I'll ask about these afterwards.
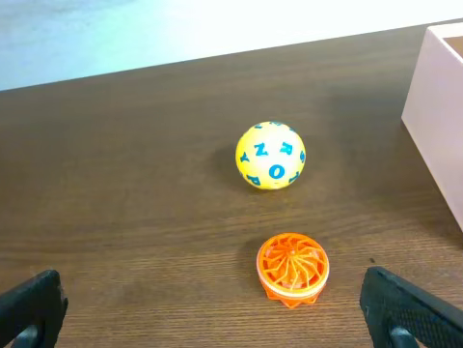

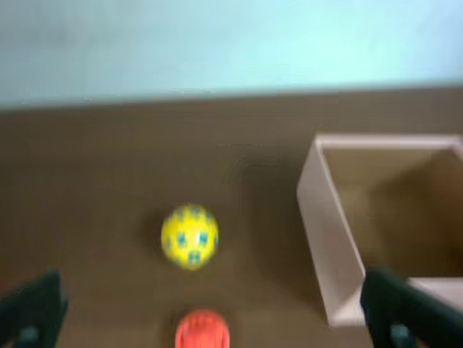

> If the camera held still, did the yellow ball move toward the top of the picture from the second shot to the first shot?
Yes.
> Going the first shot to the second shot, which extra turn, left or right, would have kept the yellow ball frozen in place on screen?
Left.
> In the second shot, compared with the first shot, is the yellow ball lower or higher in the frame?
Lower.
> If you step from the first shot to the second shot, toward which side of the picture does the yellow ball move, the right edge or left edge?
Left edge.
